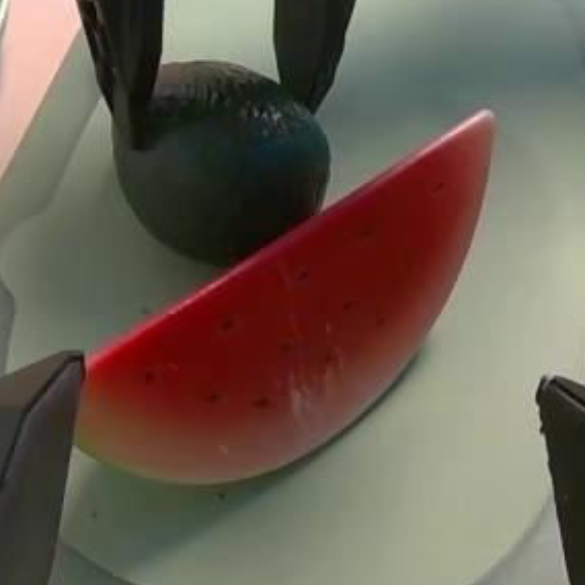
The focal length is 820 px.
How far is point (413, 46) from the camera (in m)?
0.311
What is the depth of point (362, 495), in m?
0.211
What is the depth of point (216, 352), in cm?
17.5
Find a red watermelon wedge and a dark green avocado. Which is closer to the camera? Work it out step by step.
Red watermelon wedge: pixel (224, 388), depth ≈ 18.1 cm
Dark green avocado: pixel (232, 167), depth ≈ 22.9 cm
Depths: 18.1 < 22.9
Closer: red watermelon wedge
